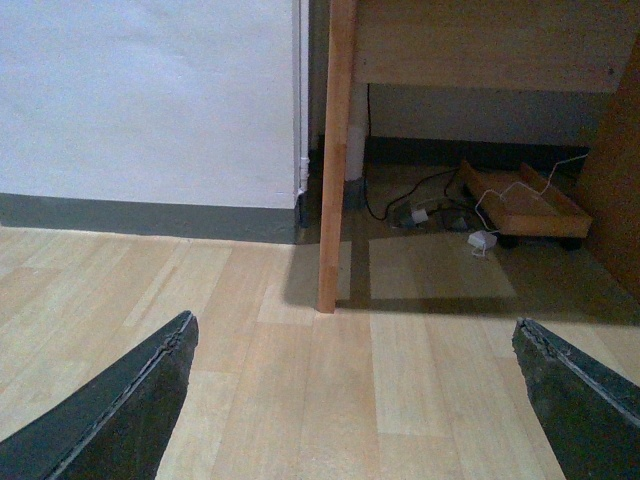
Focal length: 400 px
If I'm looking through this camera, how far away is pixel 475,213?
1.285 metres

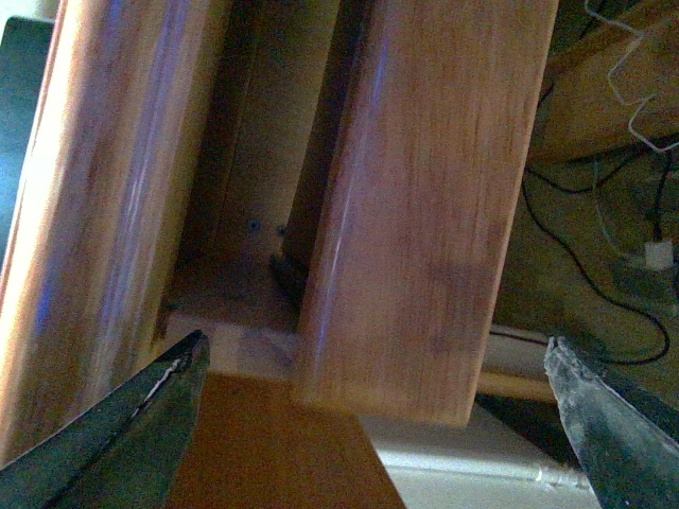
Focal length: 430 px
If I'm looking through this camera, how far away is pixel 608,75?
0.826 metres

